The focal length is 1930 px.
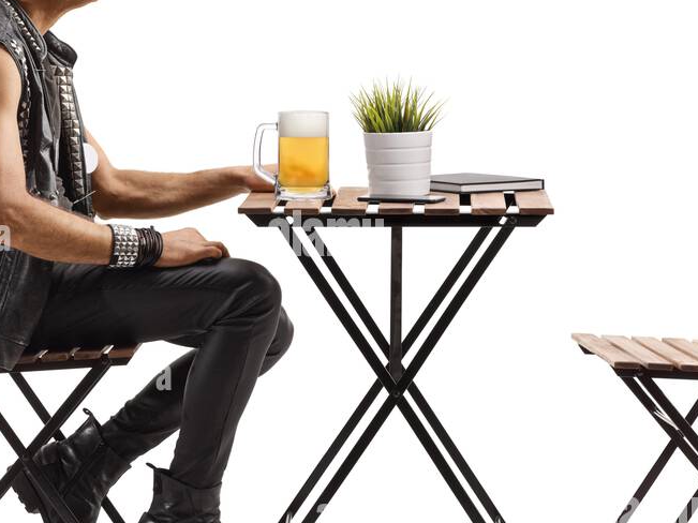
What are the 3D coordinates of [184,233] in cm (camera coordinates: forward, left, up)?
(512, 44, 8)

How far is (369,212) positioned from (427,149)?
361mm

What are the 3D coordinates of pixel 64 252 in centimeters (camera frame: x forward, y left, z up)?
(487, 72, 2)

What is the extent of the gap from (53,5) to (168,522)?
4.68ft

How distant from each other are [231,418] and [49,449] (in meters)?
0.64

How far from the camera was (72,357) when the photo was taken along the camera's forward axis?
508 centimetres

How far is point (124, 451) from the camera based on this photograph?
5380 millimetres

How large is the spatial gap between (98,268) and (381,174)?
2.56ft

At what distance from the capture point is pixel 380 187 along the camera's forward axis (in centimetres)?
500

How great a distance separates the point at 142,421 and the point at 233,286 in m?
0.60

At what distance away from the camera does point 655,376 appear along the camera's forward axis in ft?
16.2

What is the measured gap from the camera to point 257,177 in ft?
17.5

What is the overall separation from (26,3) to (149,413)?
3.85ft

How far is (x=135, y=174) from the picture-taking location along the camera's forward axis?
5.59 m

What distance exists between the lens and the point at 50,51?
17.4 feet

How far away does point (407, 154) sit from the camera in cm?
499

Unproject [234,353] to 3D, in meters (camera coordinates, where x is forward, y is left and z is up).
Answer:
(5.04, 0.30, -0.24)

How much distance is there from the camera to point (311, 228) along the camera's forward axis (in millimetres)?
4860
